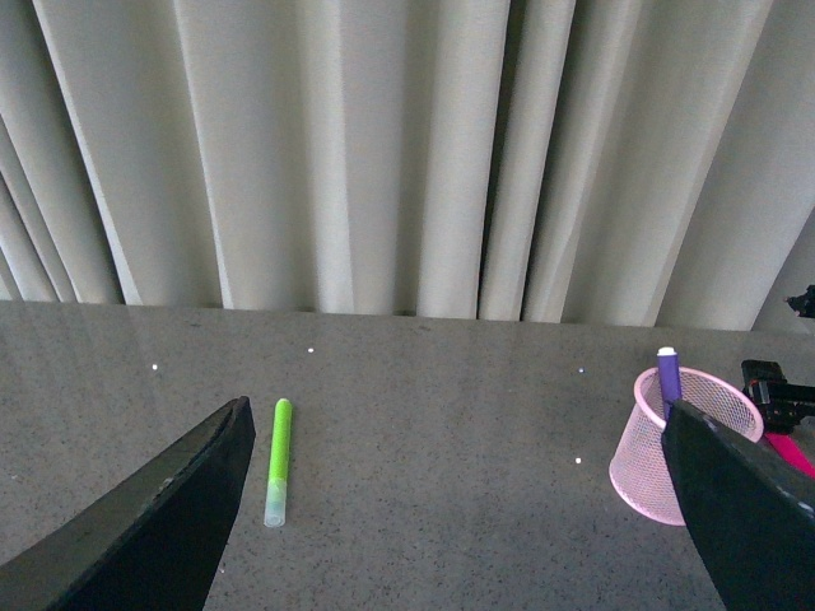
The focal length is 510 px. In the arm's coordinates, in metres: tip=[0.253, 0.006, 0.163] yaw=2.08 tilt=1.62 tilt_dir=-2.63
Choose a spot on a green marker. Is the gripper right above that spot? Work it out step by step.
Green marker: pixel (278, 443)
Spot straight below the gripper: below the picture
Error right in the picture ≈ -0.115 m
Error up in the picture ≈ 0.264 m
Picture right, in the arm's axes = (cos(yaw), sin(yaw)) = (cos(2.08), sin(2.08)) = (-0.487, 0.873)
Picture up, in the arm's axes = (-sin(yaw), cos(yaw)) = (-0.873, -0.487)
Move = error right × picture right + error up × picture up = -0.115 × (-0.487, 0.873) + 0.264 × (-0.873, -0.487) = (-0.174, -0.229) m
Target = tip + move = (0.253, 0.006) + (-0.174, -0.229) = (0.079, -0.223) m
Distance to move = √((-0.174)² + (-0.229)²) = 0.288 m
Lined up (within 0.02 m)? 0.288 ≥ 0.02, so no
